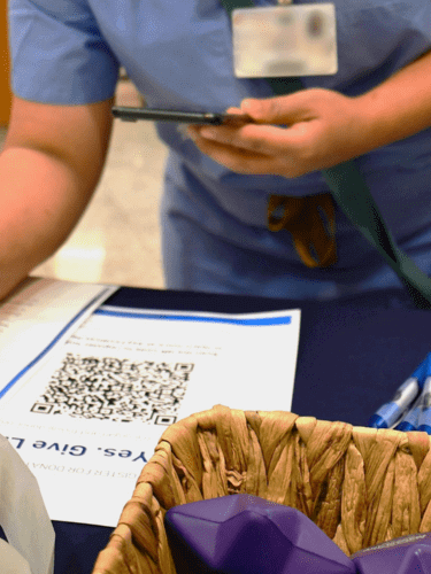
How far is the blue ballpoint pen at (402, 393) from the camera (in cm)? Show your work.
Opposite edges: (425, 364), (368, 425)
Real size across the line of sight: about 5.8 cm
Size in pixels = sqrt((425 - 368)^2 + (425 - 364)^2) = 83 px
Focal length: about 740 px
Distance from the camera = focal length * real size / size in pixels = 740 * 5.8 / 83 = 51.7 cm
